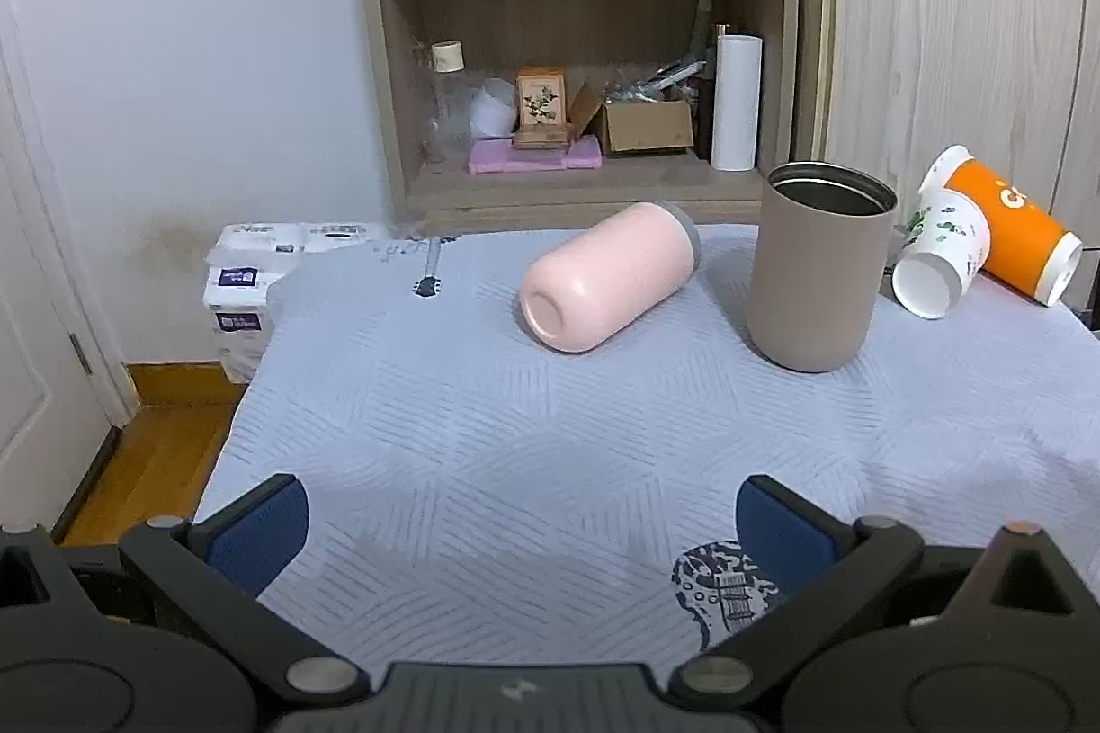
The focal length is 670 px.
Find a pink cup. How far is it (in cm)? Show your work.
Pixel: (611, 275)
Edges: (582, 232), (636, 319)
Span in pixels = √((636 - 582)² + (319 - 232)²) = 102 px
True span ≈ 5.9 cm
Depth = focal length · true span / span in pixels = 670 · 5.9 / 102 = 38.8 cm
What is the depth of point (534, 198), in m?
0.80
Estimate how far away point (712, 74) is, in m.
0.86
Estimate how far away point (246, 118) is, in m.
1.11
